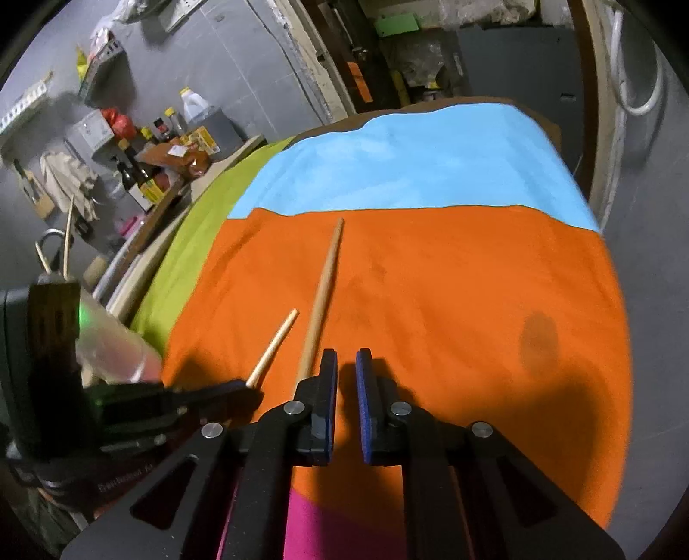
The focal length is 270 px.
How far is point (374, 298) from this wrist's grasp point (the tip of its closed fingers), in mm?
44

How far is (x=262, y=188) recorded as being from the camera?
289mm

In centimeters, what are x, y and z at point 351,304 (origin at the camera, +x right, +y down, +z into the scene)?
(0.6, 1.0, 16.0)

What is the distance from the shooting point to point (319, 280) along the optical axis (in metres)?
0.181

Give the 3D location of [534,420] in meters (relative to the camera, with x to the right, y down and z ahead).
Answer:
(0.084, 0.058, 0.082)

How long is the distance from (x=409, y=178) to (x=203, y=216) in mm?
287

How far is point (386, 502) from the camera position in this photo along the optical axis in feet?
0.284

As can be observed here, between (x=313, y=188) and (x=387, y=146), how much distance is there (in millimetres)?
87

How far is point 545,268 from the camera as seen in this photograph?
11.4 cm

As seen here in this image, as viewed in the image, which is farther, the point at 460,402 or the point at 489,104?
the point at 489,104

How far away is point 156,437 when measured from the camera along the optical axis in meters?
0.088

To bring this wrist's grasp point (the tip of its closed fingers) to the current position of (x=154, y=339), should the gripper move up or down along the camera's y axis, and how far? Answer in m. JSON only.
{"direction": "down", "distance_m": 0.022}

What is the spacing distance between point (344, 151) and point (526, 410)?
27.8cm

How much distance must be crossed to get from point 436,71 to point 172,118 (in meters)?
1.498

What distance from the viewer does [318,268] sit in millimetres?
188

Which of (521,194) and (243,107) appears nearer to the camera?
(521,194)

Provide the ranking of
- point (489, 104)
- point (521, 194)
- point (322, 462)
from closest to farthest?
point (322, 462) → point (521, 194) → point (489, 104)

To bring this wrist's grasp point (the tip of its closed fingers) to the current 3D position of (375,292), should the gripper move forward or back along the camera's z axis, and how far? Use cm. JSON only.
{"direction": "forward", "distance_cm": 2.9}

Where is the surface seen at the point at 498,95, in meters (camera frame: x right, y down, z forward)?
(0.528, -0.650, 0.597)

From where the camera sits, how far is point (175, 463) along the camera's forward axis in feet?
0.162

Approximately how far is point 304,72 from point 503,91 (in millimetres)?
657

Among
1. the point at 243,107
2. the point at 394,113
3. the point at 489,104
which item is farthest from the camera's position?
the point at 243,107

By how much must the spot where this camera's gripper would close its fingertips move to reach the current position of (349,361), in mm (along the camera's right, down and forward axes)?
(3, 3, 10)

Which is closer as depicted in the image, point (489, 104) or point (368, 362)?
point (368, 362)

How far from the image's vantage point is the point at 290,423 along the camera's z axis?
0.233 ft

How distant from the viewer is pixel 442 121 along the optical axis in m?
0.226

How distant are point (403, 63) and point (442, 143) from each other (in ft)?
5.401
